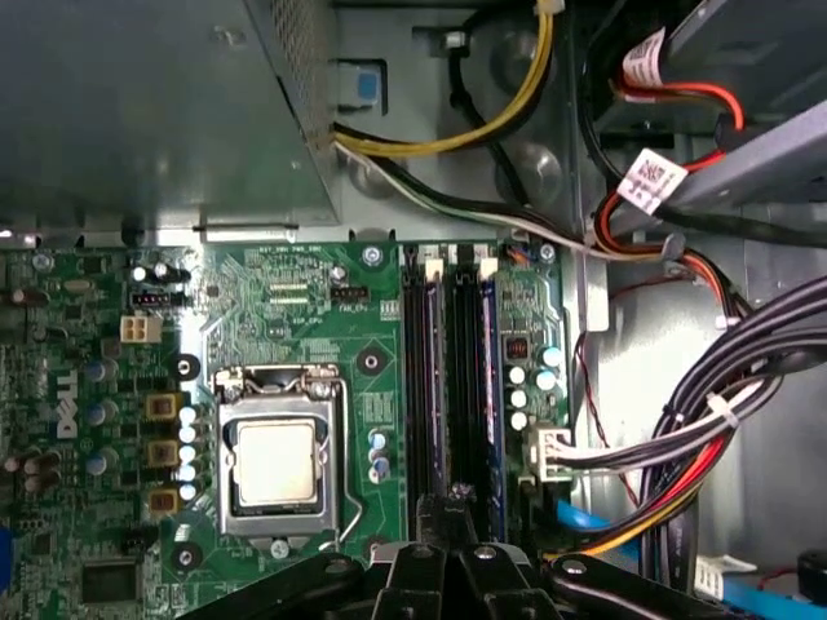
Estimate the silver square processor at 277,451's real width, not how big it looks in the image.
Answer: about 3.2 cm
